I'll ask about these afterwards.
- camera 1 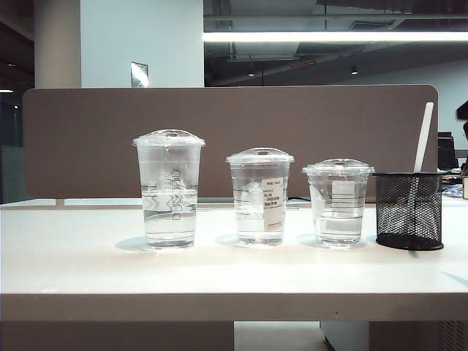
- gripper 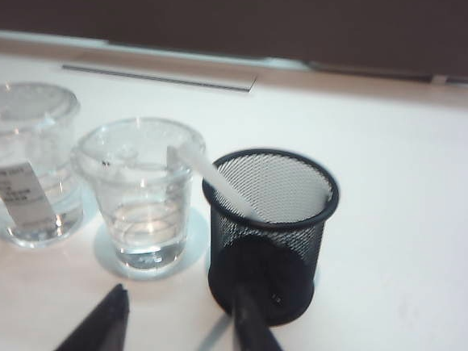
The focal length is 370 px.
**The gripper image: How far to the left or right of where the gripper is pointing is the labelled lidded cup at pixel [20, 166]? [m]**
left: 0.139 metres

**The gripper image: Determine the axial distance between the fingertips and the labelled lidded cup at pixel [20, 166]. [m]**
0.161 metres

